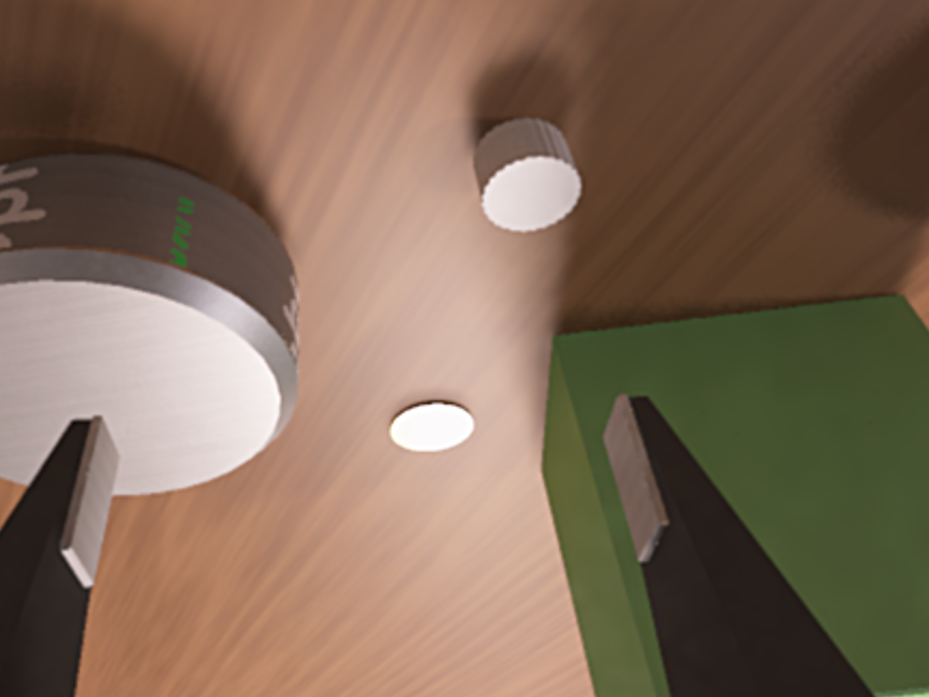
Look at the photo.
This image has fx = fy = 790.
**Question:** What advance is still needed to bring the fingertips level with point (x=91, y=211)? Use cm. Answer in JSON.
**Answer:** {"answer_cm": 4.9}

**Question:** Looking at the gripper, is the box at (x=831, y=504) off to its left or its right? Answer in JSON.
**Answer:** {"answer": "right"}

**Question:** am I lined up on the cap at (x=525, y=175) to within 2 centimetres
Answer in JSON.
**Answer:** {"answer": false}

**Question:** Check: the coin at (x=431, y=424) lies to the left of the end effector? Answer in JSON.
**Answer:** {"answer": false}

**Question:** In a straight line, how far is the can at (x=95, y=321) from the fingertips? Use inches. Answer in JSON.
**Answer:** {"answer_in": 2.5}

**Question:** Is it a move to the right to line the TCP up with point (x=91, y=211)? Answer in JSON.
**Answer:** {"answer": false}

